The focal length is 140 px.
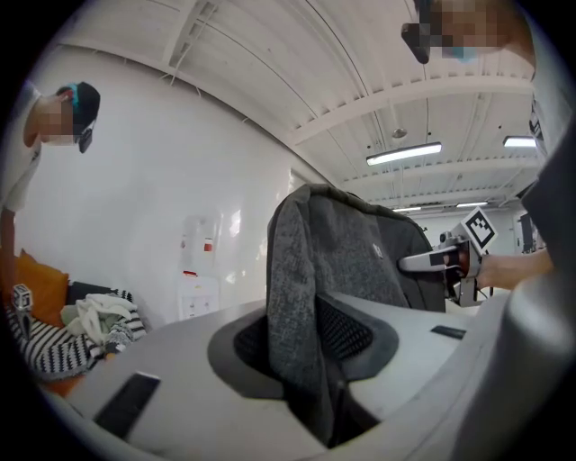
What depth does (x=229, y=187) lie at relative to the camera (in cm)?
133.5

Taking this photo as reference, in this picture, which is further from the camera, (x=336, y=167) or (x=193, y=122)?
(x=336, y=167)

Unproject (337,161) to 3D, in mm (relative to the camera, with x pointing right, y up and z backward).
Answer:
(811, 1265, -2338)

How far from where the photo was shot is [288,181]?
80.35 inches

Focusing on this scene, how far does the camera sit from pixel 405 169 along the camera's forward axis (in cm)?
219.2

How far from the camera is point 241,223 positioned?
1.422 m

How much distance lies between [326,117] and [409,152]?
1.273 m

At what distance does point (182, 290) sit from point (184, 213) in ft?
2.072

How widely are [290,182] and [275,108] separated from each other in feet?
3.680

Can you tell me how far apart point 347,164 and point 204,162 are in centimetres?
237.7

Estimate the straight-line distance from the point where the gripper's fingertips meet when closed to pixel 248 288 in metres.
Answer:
1.526

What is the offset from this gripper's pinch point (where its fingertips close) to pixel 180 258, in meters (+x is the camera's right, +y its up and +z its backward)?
(-0.903, -0.185, -0.765)

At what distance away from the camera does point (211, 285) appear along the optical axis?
3.041 ft

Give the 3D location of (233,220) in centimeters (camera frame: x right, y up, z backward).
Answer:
(-63.4, 9.0, -135.1)

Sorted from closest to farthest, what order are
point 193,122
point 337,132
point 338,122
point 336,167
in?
1. point 193,122
2. point 338,122
3. point 337,132
4. point 336,167

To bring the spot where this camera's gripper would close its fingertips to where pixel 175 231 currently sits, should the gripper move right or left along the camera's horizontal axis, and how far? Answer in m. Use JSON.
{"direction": "left", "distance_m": 0.985}

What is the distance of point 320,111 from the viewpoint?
139.1 cm

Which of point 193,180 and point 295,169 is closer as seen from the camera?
point 193,180

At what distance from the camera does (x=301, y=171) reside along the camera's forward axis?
2312 mm

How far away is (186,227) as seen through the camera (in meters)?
0.990

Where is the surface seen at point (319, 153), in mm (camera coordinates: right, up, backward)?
(454, 1318, -2173)

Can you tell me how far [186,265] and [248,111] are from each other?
1.821 meters

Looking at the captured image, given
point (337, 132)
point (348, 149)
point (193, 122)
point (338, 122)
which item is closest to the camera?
point (193, 122)

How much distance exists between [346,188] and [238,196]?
2601mm

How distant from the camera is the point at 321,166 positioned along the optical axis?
251.0 centimetres

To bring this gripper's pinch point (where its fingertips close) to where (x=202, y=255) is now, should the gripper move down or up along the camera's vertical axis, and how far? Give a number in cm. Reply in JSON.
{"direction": "down", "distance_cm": 17.3}

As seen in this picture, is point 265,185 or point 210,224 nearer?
point 210,224
